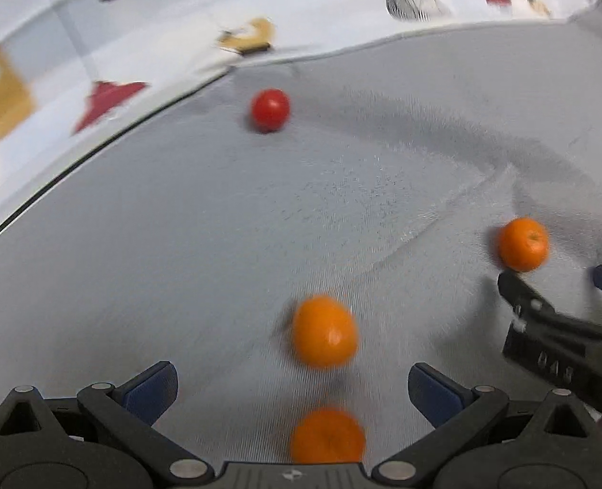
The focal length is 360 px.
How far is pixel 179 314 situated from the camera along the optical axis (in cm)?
19.2

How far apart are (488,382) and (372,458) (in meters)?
0.080

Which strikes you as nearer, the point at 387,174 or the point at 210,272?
the point at 210,272

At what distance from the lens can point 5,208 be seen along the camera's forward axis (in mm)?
223

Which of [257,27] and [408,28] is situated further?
[408,28]

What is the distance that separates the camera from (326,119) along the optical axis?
0.848ft

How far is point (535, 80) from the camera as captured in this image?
319 millimetres

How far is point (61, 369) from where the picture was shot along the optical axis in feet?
0.566

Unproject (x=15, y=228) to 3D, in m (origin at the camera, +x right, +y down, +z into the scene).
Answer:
(-0.227, -0.020, 0.216)

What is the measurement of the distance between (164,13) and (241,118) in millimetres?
170

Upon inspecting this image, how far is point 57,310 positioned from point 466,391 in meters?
0.230

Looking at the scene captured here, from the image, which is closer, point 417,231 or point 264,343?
point 264,343

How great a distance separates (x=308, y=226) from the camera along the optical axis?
21.8 centimetres

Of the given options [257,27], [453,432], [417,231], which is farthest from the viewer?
[257,27]

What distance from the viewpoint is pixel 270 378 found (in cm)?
17.8

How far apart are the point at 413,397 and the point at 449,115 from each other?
22.7 centimetres

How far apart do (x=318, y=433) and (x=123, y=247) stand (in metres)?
0.162

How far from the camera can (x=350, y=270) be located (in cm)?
20.6

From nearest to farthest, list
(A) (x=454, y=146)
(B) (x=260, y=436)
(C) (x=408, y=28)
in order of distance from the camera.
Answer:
(B) (x=260, y=436) < (A) (x=454, y=146) < (C) (x=408, y=28)

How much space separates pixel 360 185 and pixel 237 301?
110 millimetres

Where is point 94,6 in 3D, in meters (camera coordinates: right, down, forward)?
(-0.192, -0.233, 0.240)

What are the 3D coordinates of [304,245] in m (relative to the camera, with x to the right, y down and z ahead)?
(0.002, 0.001, 0.212)

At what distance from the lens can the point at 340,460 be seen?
0.141 metres
